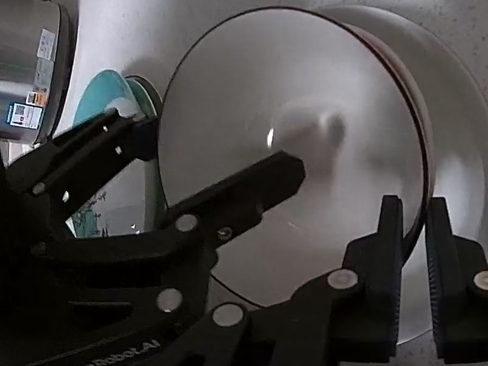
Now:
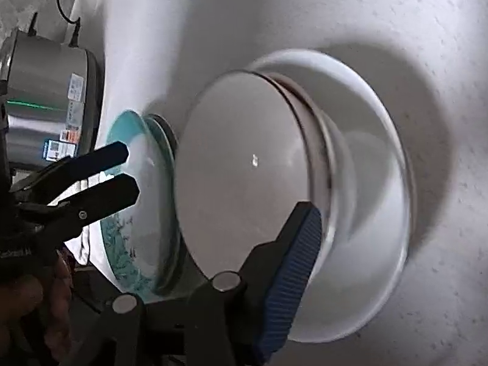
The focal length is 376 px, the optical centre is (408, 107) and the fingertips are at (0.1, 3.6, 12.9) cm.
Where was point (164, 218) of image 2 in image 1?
[148, 190]
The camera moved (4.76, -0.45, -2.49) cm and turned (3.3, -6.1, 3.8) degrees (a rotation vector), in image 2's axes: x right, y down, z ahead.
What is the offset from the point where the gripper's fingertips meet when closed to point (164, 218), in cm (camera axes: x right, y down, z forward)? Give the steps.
In image 1: (148, 190)
Lens distortion: too large to triangulate
Depth by eye ≈ 27.2 cm
Right of the camera ≈ -21.7 cm
Down from the camera ≈ 9.9 cm
Offset = (right, down, depth) − fingertips = (-21.7, 9.9, 27.2) − (0.1, 3.6, 12.9) = (-21.8, 6.3, 14.3) cm
Between the fingers? no
